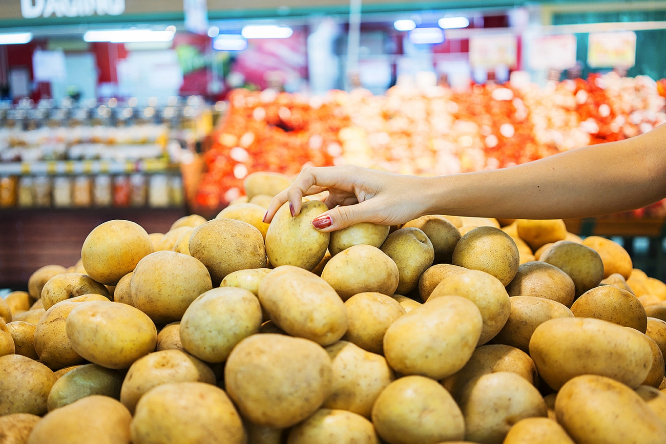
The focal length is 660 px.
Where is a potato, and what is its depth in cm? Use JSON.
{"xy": [589, 351], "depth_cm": 58.2}
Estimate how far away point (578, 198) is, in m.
0.767
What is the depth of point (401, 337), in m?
0.584
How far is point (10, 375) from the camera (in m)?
0.630
